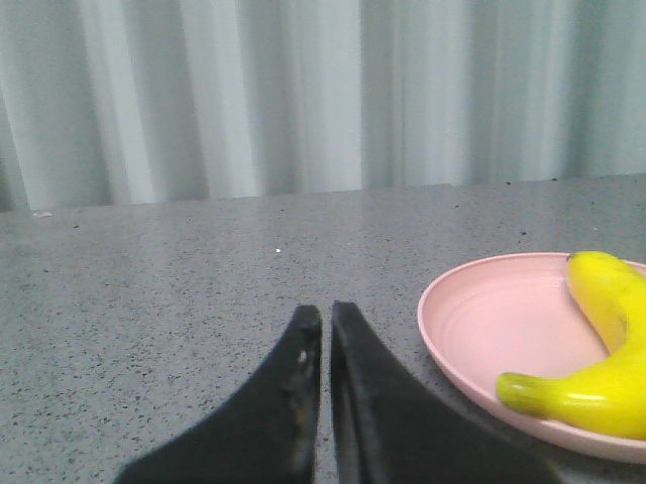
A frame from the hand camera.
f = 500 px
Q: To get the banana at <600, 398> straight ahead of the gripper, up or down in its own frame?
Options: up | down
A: down
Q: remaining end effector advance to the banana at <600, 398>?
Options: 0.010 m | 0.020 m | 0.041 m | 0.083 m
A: 0.083 m
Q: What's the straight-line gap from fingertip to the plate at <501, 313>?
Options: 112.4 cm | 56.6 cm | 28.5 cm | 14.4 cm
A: 28.5 cm
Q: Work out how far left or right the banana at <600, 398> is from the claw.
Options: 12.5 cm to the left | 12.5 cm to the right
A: 12.5 cm to the right
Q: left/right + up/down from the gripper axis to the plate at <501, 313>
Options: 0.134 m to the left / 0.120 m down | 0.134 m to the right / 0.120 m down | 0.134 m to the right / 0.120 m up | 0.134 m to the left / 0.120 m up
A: 0.134 m to the right / 0.120 m down
